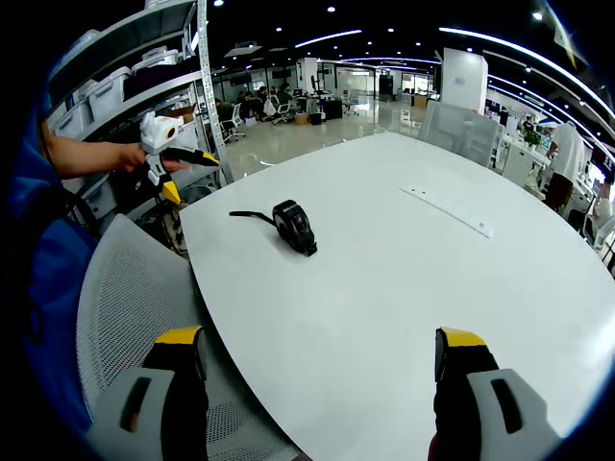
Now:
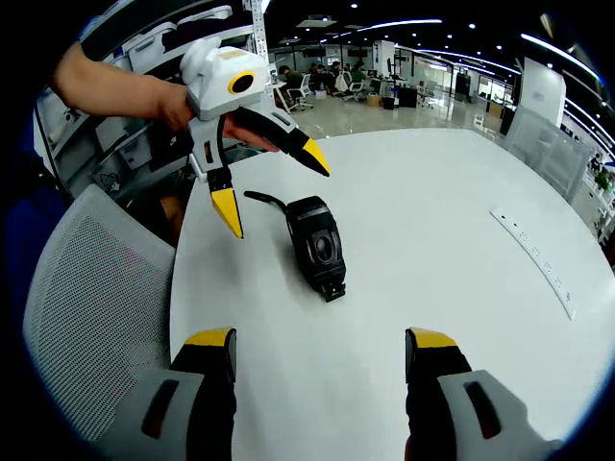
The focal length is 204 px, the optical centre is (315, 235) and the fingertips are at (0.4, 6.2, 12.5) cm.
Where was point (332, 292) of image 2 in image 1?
[310, 249]
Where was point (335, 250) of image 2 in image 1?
[307, 224]
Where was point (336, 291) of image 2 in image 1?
[312, 247]
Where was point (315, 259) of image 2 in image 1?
[297, 231]
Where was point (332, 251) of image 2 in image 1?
[306, 224]
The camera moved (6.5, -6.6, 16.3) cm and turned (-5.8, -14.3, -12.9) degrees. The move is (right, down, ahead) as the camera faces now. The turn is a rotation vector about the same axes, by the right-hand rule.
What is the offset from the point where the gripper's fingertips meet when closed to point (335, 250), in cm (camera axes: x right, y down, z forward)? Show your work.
Match in image 1: (307, 224)
Lens distortion: small
Without the rotation = (307, 224) rotated by (5.8, 14.3, 12.9) degrees = (364, 207)
Disparity in y = 207 - 250 = -43 px
Pixels from centre = 207 - 235 = -28 px
Depth = (focal length · move down - pixels from centre · move ahead) / disparity = (204 · (-6.6) - (-28) · 16.3) / (-43) = (-1346.4 - (-456.4)) / (-43) = -890 / (-43) = 20.7 cm
Right of the camera = (x - centre x) · depth / focal length = (335 - 315) · 20.7 / 204 = 2.0 cm
Down from the camera = (y - centre y) · depth / focal length = (250 - 235) · 20.7 / 204 = 1.5 cm
Offset = (right, down, depth) - fingertips = (2.0, 1.5, 20.7) - (0.4, 6.2, 12.5) = (1.6, -4.7, 8.2) cm
Would the fingertips close on that exact spot? no
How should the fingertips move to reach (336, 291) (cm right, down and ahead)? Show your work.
Match in image 1: (312, 247)
Lens distortion: small
Without the rotation = (312, 247) rotated by (5.8, 14.3, 12.9) degrees = (363, 231)
Disparity in y = 231 - 291 = -60 px
Pixels from centre = 231 - 235 = -4 px
Depth = (focal length · move down - pixels from centre · move ahead) / disparity = (204 · (-6.6) - (-4) · 16.3) / (-60) = (-1346.4 - (-65.2)) / (-60) = -1281.2 / (-60) = 21.4 cm
Right of the camera ≈ 2.2 cm
Down from the camera ≈ 6.0 cm
Offset = (right, down, depth) - fingertips = (2.2, 6.0, 21.4) - (0.4, 6.2, 12.5) = (1.8, -0.2, 8.9) cm
Would the fingertips close on that exact spot? no
